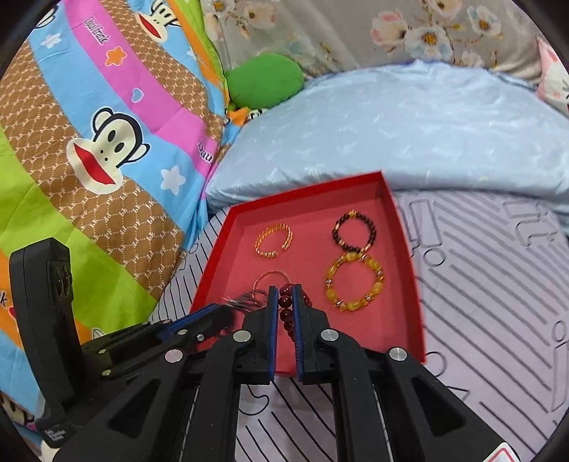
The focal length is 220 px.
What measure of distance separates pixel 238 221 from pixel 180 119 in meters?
0.344

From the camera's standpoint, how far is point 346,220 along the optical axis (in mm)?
295

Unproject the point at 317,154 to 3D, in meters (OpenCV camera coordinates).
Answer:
(0.058, -0.153, 0.375)

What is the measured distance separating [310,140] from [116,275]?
469 mm

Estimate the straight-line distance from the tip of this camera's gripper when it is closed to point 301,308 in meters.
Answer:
0.033

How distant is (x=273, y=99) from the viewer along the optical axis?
2.513ft

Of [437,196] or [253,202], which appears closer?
[437,196]

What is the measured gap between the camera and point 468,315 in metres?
0.149

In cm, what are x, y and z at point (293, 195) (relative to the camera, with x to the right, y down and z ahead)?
(1.1, -6.3, 31.6)

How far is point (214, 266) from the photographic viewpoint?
290 millimetres

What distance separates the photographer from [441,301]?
0.567 ft

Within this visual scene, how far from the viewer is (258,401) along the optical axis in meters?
0.181

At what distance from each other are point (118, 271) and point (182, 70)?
572mm

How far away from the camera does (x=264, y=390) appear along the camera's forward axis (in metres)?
0.188

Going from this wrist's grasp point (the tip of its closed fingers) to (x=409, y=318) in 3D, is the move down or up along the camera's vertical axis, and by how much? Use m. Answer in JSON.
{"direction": "down", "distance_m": 0.038}

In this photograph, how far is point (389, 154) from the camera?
0.304m

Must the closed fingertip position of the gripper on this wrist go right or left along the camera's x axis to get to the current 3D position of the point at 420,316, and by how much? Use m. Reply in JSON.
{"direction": "right", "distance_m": 0.100}

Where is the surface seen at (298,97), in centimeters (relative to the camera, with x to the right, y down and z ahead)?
(5.1, -56.5, 74.8)

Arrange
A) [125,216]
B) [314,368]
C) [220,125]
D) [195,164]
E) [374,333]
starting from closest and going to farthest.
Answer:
1. [314,368]
2. [374,333]
3. [125,216]
4. [195,164]
5. [220,125]

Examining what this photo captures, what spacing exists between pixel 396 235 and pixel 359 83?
28.82 inches

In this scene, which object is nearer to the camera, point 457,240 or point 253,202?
point 457,240

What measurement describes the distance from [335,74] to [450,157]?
82.1cm

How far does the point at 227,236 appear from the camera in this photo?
329mm

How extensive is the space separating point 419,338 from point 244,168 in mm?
436

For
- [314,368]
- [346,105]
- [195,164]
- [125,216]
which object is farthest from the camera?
[346,105]

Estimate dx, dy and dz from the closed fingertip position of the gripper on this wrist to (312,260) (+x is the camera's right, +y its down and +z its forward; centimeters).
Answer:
(3.2, -0.9, 14.7)

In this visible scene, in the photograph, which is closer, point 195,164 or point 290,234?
point 290,234
